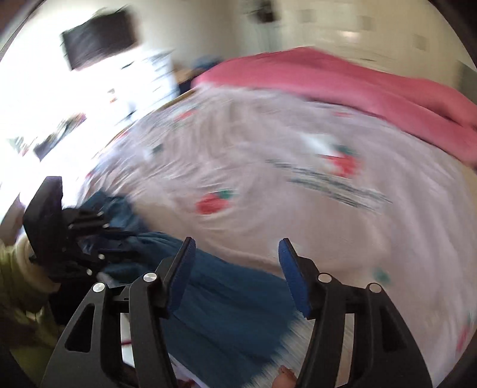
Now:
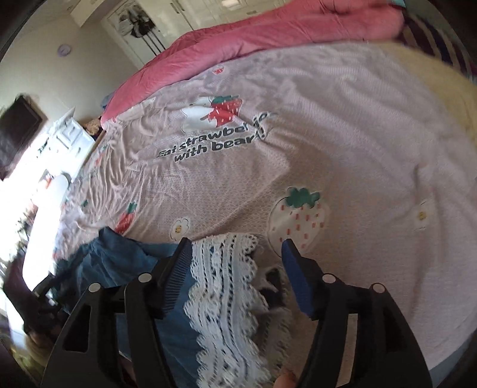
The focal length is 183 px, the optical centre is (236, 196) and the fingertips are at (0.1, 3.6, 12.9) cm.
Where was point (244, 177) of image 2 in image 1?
[349, 236]
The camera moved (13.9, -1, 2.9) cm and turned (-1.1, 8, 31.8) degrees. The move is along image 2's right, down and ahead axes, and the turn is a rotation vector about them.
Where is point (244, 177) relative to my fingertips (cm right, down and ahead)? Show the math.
Same point in image 1: (349, 236)
Lens distortion: too large to triangulate
Estimated depth ≈ 22.5 cm
Right of the camera = (x − centre x) × depth / focal length = (244 − 236) × 22.5 / 183 = 1.0 cm
Down from the camera = (y − centre y) × depth / focal length = (177 − 196) × 22.5 / 183 = -2.3 cm
From the fingertips = (right, down, depth) − fingertips = (1.0, -2.3, 22.5) − (0.1, 3.6, 12.9) = (0.9, -5.9, 9.6) cm
Between the fingers? no
